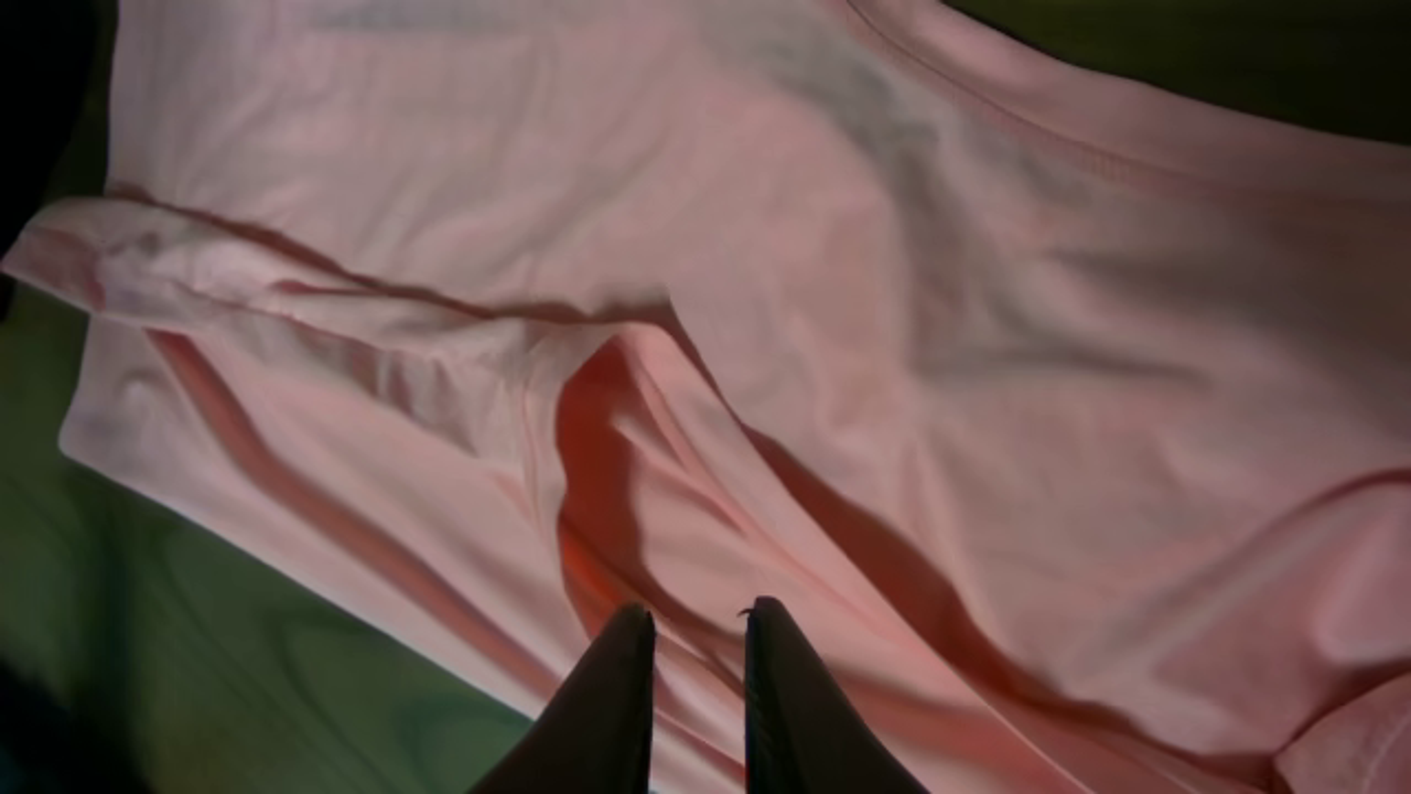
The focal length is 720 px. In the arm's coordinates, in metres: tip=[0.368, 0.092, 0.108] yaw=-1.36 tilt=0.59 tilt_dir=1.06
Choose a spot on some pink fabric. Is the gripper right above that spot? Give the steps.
Pink fabric: at (684, 305)
Spot straight below the gripper: (890, 501)
Offset right in the picture ~ -0.065 m
Offset up in the picture ~ 0.056 m
Picture right, in the arm's axes = (cos(yaw), sin(yaw)) = (cos(-1.36), sin(-1.36)) = (0.209, -0.978)
Picture up, in the arm's axes = (-sin(yaw), cos(yaw)) = (0.978, 0.209)
Move = offset right * picture right + offset up * picture up = -0.065 * (0.209, -0.978) + 0.056 * (0.978, 0.209) = (0.041, 0.075) m
Target = tip + move = (0.368, 0.092) + (0.041, 0.075) = (0.409, 0.167) m
Length of the move = sqrt(0.041**2 + 0.075**2) = 0.085 m
Lined up (within 0.02 m)? 0.085 >= 0.02, so no
